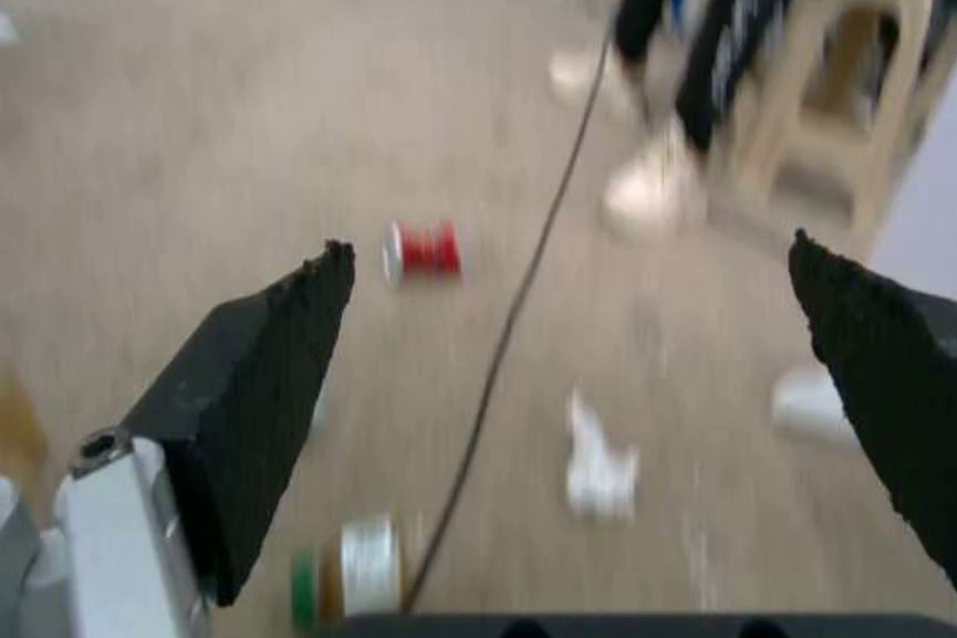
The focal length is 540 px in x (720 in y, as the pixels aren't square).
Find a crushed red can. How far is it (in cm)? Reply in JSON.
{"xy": [429, 250], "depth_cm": 78.0}
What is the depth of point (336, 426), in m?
0.58
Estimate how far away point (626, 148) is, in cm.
133.5
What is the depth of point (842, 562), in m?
0.60
